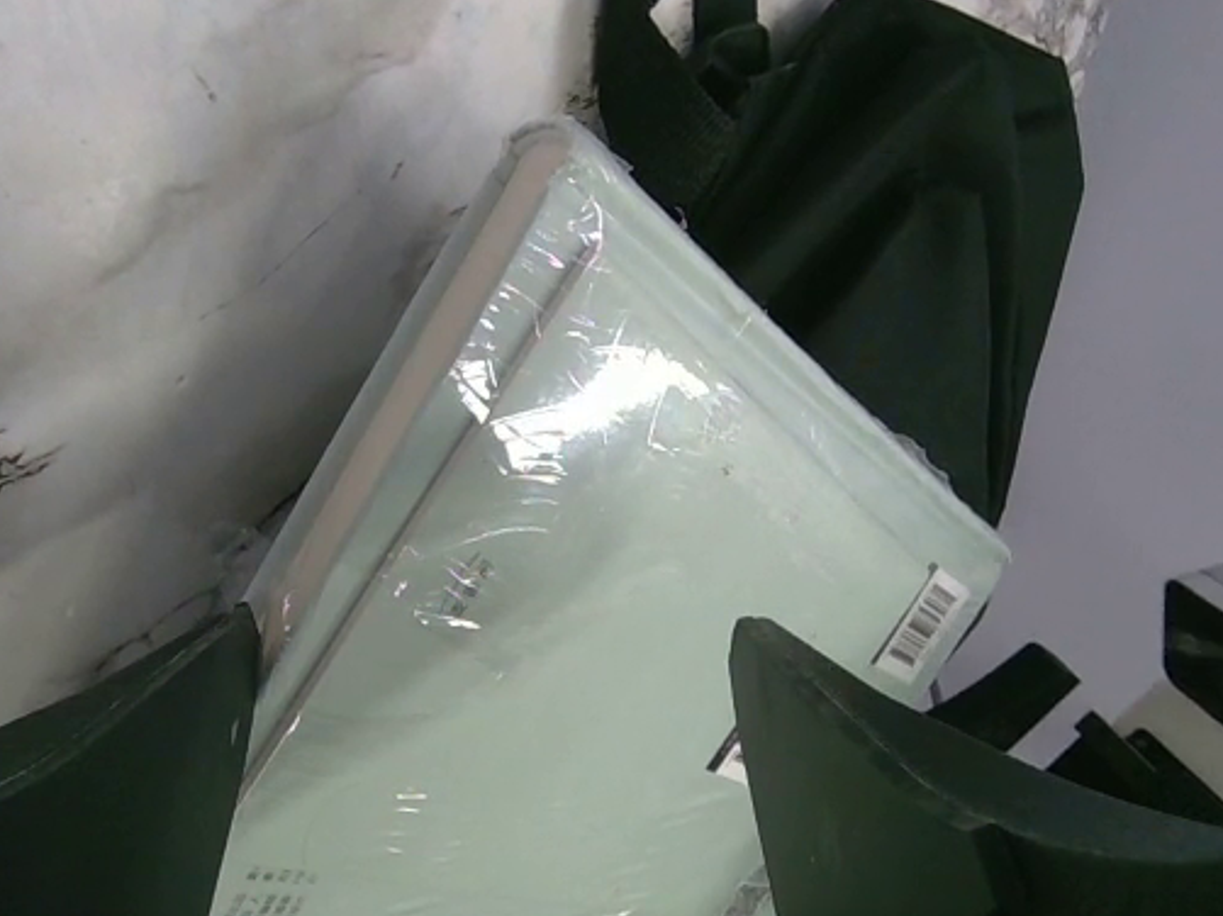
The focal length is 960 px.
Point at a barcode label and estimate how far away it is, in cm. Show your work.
Pixel: (931, 615)
Endpoints: (894, 674), (954, 580)
Span in the image = √((954 − 894)² + (674 − 580)²) = 112 px
Actual span ≈ 2.9 cm
Distance from the camera = focal length × actual span / span in the image = 960 × 2.9 / 112 = 24.9 cm
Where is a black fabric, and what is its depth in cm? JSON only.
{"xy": [878, 176], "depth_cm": 23.7}
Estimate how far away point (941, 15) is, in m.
0.258
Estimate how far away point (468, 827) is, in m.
0.192
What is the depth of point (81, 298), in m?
0.141
